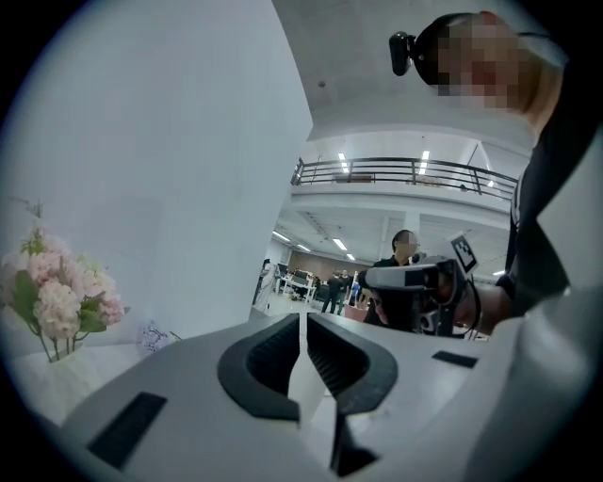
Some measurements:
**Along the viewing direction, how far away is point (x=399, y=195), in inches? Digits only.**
82.0

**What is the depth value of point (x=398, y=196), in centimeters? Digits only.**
209.8

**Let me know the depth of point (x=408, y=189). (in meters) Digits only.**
1.975

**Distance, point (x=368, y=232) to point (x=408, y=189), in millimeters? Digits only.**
1829

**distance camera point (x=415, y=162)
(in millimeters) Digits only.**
2283

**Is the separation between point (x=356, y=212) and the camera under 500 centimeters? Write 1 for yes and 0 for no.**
1

